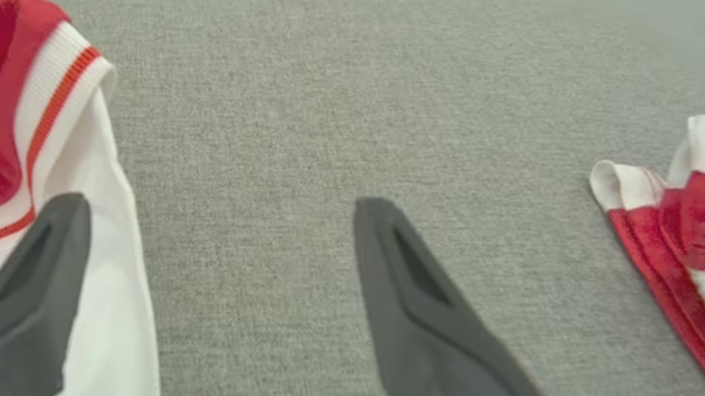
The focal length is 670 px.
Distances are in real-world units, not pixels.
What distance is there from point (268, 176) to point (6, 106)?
0.289 feet

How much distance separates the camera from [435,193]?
0.225 metres

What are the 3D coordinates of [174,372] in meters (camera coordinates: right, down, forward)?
(-0.042, 0.042, 0.156)

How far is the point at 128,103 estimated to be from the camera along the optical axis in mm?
223

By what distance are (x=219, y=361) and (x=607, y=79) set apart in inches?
8.77

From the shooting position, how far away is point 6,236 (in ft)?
0.521

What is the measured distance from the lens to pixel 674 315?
208 mm

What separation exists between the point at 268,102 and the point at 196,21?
68mm

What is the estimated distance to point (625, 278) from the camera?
219mm

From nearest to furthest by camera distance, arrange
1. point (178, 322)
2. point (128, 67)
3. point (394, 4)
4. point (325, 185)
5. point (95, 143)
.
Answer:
point (95, 143)
point (178, 322)
point (325, 185)
point (128, 67)
point (394, 4)

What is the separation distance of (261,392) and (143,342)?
0.099 ft

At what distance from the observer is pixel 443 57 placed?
29.6 cm

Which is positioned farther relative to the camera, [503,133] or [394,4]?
[394,4]

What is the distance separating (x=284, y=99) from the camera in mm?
245

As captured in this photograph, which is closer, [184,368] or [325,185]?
[184,368]

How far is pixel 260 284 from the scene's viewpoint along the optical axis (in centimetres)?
18.1

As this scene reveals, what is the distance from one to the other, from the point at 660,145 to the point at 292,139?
5.61 inches

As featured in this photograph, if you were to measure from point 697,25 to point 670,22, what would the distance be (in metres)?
0.037

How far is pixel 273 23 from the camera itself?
0.958 feet

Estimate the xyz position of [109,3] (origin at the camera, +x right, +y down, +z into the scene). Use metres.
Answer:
(-0.106, -0.087, 0.279)

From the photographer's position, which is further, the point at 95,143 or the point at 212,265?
the point at 212,265

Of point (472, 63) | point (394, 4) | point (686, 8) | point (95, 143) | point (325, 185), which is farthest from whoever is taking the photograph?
point (686, 8)

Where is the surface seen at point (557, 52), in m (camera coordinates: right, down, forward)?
(0.089, -0.066, 0.322)
